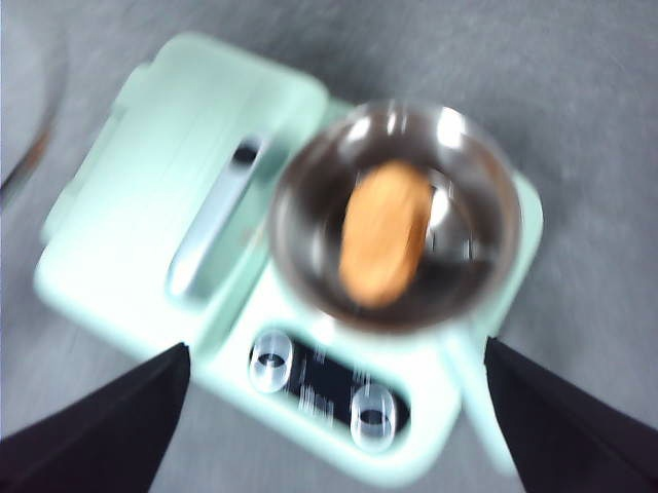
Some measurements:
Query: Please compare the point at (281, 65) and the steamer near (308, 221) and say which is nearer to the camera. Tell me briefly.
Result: Looks like the steamer near (308, 221).
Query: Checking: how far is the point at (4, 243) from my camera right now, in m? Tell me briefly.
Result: 0.479 m.
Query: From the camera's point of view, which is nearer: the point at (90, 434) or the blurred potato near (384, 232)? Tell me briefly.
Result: Going with the point at (90, 434).
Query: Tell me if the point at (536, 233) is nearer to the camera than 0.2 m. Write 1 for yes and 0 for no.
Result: 0
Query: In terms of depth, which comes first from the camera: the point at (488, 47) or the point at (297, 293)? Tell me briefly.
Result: The nearer one is the point at (297, 293).
